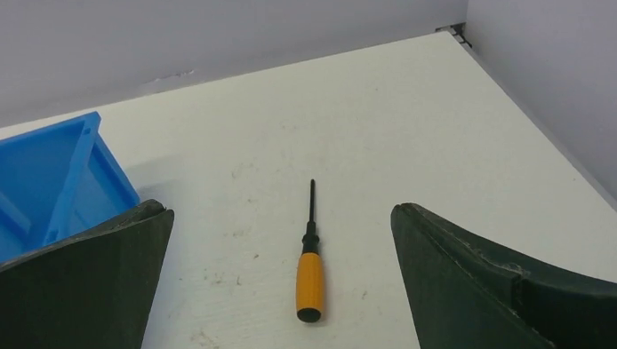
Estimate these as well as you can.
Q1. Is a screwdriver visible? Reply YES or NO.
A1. YES

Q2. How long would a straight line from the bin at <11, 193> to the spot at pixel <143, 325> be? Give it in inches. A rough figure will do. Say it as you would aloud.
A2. fifteen inches

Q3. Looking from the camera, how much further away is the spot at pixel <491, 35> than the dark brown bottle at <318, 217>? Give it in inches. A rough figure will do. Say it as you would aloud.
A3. not in frame

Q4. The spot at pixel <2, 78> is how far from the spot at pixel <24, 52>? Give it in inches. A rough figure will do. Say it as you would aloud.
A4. three inches

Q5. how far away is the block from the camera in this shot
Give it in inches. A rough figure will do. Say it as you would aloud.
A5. not in view

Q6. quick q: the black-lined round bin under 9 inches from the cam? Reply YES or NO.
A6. black-lined round bin not visible

